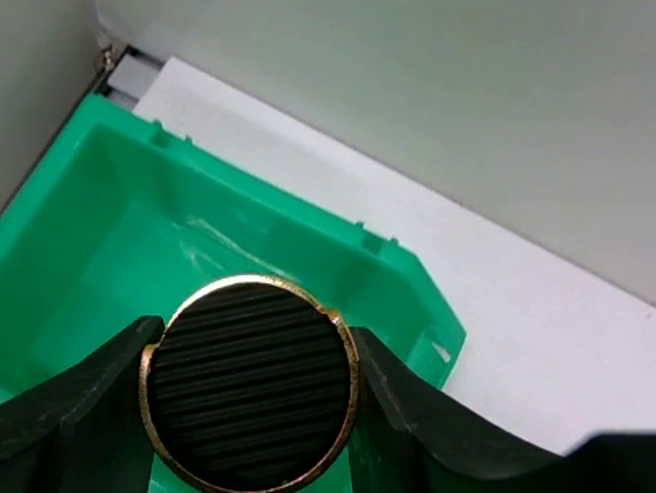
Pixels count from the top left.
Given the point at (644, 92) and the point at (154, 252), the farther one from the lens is the point at (154, 252).
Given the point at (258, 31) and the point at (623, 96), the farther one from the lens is the point at (258, 31).
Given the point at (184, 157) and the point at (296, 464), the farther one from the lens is the point at (184, 157).
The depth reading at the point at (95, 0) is 0.331 m.
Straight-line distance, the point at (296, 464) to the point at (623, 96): 0.170 m.
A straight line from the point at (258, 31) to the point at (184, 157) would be 0.082 m long.
